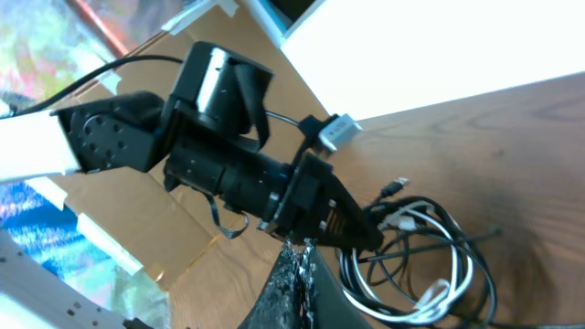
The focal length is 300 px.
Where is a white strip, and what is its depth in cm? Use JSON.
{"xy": [88, 228], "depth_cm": 83.8}
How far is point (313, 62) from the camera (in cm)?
98.1
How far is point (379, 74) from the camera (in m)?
0.786
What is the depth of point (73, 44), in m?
0.820
